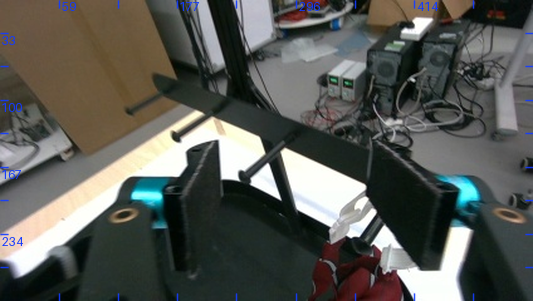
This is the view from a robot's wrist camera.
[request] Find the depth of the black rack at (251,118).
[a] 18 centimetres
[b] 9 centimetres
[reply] [a] 18 centimetres
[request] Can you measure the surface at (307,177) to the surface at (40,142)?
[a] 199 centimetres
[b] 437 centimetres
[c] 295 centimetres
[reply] [a] 199 centimetres
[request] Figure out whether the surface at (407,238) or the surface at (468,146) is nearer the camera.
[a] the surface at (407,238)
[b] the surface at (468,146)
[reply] [a] the surface at (407,238)
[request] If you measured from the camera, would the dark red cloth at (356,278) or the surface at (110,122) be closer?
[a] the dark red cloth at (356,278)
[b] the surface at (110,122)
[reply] [a] the dark red cloth at (356,278)
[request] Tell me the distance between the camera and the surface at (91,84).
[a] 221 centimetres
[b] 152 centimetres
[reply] [b] 152 centimetres
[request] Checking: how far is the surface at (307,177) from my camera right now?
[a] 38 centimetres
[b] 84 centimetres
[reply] [a] 38 centimetres
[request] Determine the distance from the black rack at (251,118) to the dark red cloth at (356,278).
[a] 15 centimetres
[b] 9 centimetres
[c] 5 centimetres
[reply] [a] 15 centimetres
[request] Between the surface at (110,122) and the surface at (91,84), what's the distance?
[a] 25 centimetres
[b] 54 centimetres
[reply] [a] 25 centimetres
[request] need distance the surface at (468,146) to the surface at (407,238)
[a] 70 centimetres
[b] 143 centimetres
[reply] [b] 143 centimetres
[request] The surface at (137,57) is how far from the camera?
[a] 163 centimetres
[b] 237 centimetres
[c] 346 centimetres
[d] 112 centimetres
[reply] [a] 163 centimetres
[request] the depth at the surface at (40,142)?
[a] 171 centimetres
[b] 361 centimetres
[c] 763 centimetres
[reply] [a] 171 centimetres
